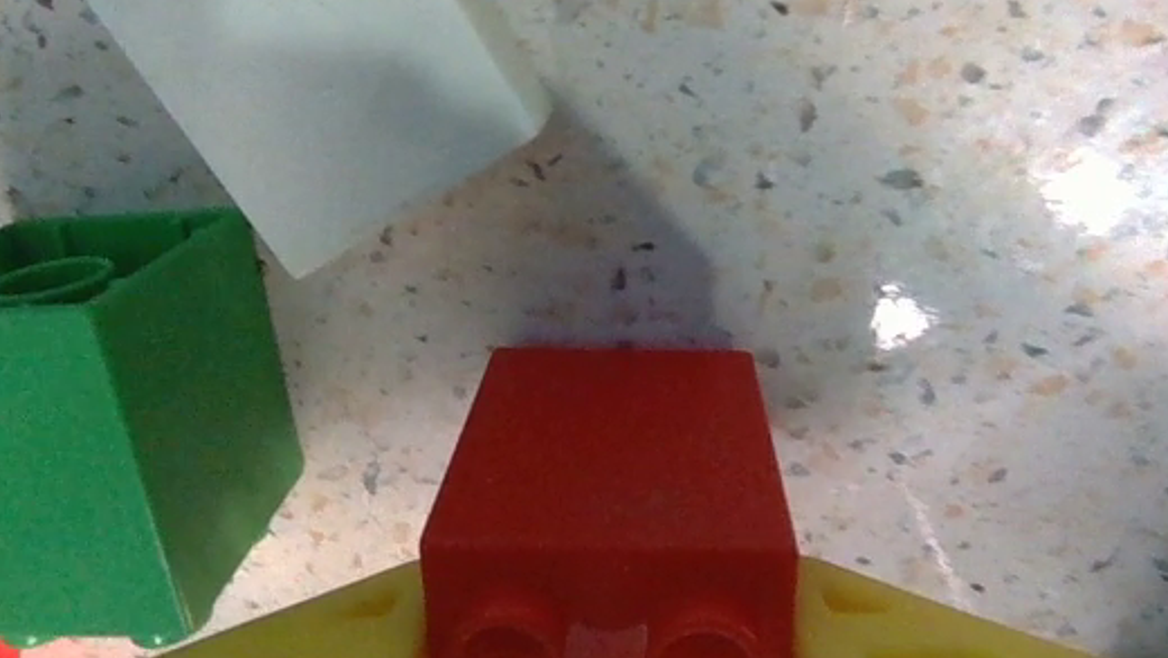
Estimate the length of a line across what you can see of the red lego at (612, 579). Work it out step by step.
True size ≈ 3.2 cm
Edge pixels: (425, 579), (794, 579)
Apparent size = 794 - 425 = 369 px
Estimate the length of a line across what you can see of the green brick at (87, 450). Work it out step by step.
True size ≈ 4.8 cm
Edge pixels: (87, 218), (87, 634)
Apparent size = 634 - 218 = 416 px
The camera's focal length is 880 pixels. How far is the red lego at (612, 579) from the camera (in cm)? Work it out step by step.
Distance = focal length * true size / apparent size = 880 * 3.2 / 369 = 7.6 cm
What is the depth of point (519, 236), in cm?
10.7
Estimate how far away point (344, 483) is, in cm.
12.2
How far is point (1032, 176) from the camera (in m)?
0.099
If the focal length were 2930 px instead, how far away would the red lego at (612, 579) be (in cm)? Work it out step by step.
Distance = focal length * true size / apparent size = 2930 * 3.2 / 369 = 25.4 cm
